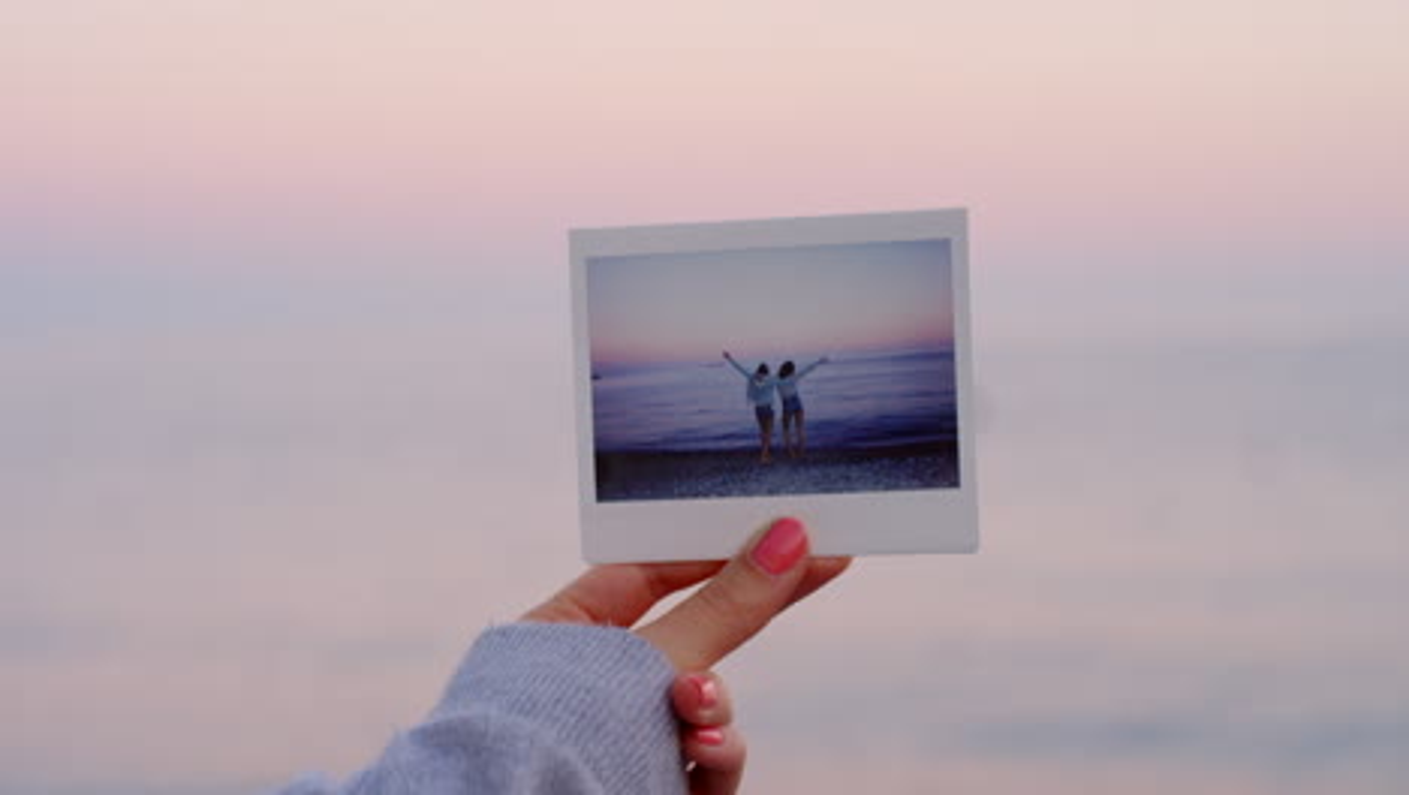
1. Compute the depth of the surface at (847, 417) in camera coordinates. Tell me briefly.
It's about 668 millimetres away.
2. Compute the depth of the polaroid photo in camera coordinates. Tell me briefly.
It's about 666 millimetres away.
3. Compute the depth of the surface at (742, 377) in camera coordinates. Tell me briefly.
It's about 668 millimetres away.
